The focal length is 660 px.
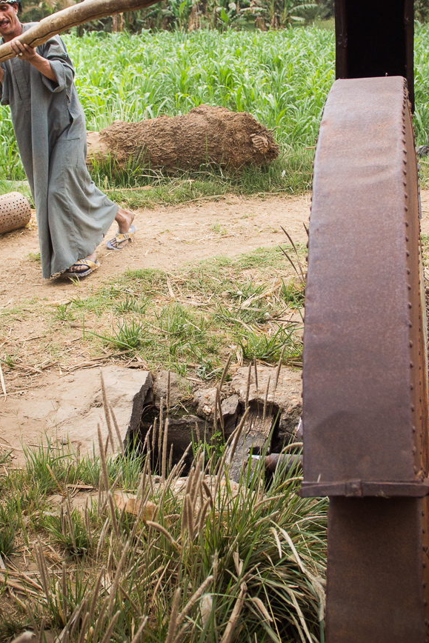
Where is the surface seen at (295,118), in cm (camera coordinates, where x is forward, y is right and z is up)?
(744, 93, 233)

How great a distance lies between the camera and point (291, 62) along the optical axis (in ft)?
30.0

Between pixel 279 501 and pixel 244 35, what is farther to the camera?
pixel 244 35

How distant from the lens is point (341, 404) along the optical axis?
103cm

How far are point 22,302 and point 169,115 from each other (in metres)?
4.41

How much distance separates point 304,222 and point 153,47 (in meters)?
8.10

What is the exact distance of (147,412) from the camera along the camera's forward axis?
9.90 feet

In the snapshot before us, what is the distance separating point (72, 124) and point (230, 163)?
2.37 meters

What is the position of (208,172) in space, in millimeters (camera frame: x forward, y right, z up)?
(6530, -59, 1494)

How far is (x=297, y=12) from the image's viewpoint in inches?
1167

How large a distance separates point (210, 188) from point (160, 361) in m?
3.48

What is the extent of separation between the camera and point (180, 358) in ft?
10.3

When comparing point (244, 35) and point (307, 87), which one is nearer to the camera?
point (307, 87)

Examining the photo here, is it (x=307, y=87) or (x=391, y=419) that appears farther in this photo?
(x=307, y=87)

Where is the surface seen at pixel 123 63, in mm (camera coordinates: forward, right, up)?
(10115, -1427, 4047)

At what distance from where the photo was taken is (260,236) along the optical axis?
4.94m

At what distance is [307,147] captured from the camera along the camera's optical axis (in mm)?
6840

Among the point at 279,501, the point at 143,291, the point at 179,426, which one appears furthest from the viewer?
the point at 143,291

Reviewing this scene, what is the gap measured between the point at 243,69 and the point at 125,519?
783cm

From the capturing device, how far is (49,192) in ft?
14.2

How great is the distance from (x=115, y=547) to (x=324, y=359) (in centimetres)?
63

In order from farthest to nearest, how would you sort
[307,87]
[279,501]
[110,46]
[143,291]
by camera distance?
[110,46]
[307,87]
[143,291]
[279,501]

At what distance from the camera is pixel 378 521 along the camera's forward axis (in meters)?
1.02
